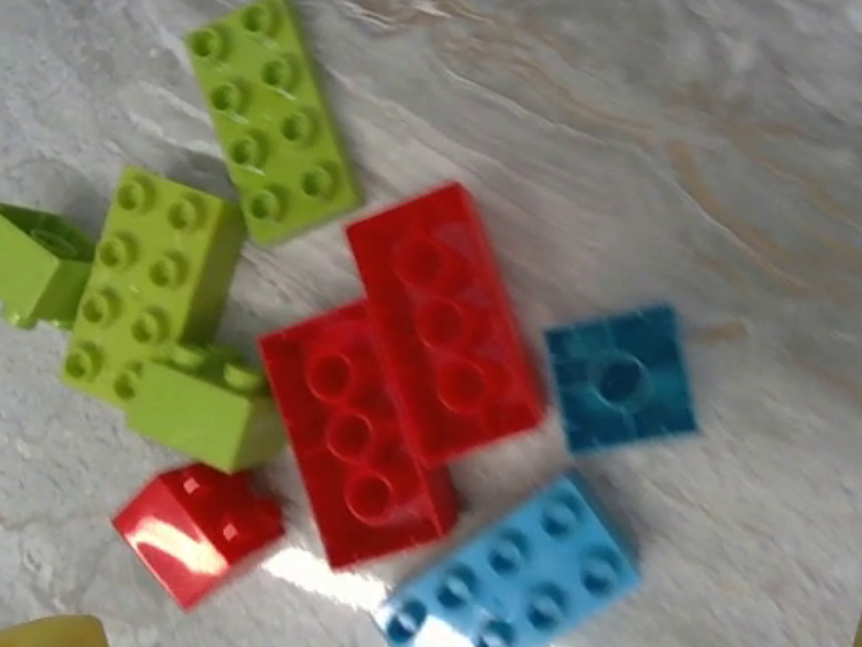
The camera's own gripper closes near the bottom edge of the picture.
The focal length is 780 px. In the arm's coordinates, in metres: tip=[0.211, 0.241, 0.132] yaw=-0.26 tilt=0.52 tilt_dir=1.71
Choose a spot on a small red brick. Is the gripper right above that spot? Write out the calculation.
Small red brick: at (196, 530)
Going straight down, the gripper lands at: (569, 507)
Gap right in the picture: about -0.092 m
Gap up in the picture: about -0.005 m
Picture right, in the arm's axes = (cos(yaw), sin(yaw)) = (cos(-0.26), sin(-0.26)) = (0.966, -0.257)
Picture up, in the arm's axes = (-sin(yaw), cos(yaw)) = (0.257, 0.966)
Move = gap right * picture right + gap up * picture up = -0.092 * (0.966, -0.257) + (-0.005) * (0.257, 0.966) = (-0.090, 0.019) m
Goal = tip + move = (0.211, 0.241) + (-0.090, 0.019) = (0.121, 0.260) m
Length of the move = sqrt((-0.090)^2 + 0.019^2) = 0.092 m
Lined up (within 0.02 m)? 0.092 >= 0.02, so no
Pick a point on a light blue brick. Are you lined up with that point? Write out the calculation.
Light blue brick: at (511, 590)
Going straight down, the gripper lands at: (569, 507)
Gap right in the picture: about -0.014 m
Gap up in the picture: about -0.020 m
Picture right, in the arm's axes = (cos(yaw), sin(yaw)) = (cos(-0.26), sin(-0.26)) = (0.966, -0.257)
Picture up, in the arm's axes = (-sin(yaw), cos(yaw)) = (0.257, 0.966)
Move = gap right * picture right + gap up * picture up = -0.014 * (0.966, -0.257) + (-0.020) * (0.257, 0.966) = (-0.019, -0.016) m
Goal = tip + move = (0.211, 0.241) + (-0.019, -0.016) = (0.192, 0.225) m
Length of the move = sqrt((-0.019)^2 + (-0.016)^2) = 0.025 m
Lined up (within 0.02 m)? 0.025 >= 0.02, so no
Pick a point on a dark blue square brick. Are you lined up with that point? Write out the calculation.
Dark blue square brick: at (621, 376)
Going straight down, the gripper lands at: (569, 507)
Gap right in the picture: about 0.013 m
Gap up in the picture: about 0.031 m
Picture right, in the arm's axes = (cos(yaw), sin(yaw)) = (cos(-0.26), sin(-0.26)) = (0.966, -0.257)
Picture up, in the arm's axes = (-sin(yaw), cos(yaw)) = (0.257, 0.966)
Move = gap right * picture right + gap up * picture up = 0.013 * (0.966, -0.257) + 0.031 * (0.257, 0.966) = (0.021, 0.027) m
Goal = tip + move = (0.211, 0.241) + (0.021, 0.027) = (0.232, 0.268) m
Length of the move = sqrt(0.021^2 + 0.027^2) = 0.034 m
Lined up (within 0.02 m)? 0.034 >= 0.02, so no
